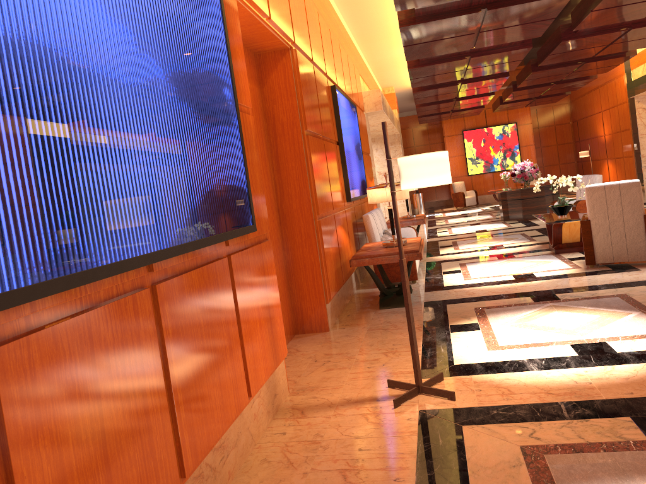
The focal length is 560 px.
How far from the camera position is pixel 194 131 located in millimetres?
2497

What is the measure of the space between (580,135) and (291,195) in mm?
19552

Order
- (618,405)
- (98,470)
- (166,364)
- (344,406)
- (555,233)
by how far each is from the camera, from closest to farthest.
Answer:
1. (98,470)
2. (166,364)
3. (618,405)
4. (344,406)
5. (555,233)

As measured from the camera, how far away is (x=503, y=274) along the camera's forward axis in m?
6.80

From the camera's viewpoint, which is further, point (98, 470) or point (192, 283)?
point (192, 283)

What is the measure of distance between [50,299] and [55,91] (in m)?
0.58

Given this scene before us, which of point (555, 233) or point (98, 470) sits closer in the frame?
point (98, 470)

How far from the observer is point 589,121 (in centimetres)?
2020

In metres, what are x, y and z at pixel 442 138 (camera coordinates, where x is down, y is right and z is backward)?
(-3.43, 5.04, -23.55)

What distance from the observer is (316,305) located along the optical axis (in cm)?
521

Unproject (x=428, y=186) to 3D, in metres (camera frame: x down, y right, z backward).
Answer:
(-0.19, 0.60, -3.17)

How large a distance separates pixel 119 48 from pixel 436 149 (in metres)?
22.5

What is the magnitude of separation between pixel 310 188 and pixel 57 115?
366 cm

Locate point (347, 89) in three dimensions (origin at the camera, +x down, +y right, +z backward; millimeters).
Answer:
(-1962, 367, -8439)

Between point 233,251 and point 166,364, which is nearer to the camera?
point 166,364

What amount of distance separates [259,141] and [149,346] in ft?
10.3

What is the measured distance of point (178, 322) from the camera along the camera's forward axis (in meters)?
2.23

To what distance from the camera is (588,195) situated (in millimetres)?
6246

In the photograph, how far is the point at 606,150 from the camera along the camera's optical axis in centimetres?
1881

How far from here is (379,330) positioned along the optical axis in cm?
500

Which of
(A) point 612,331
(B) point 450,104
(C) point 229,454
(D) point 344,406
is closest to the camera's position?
(C) point 229,454

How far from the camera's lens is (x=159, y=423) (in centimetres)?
199

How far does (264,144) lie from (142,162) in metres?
3.10
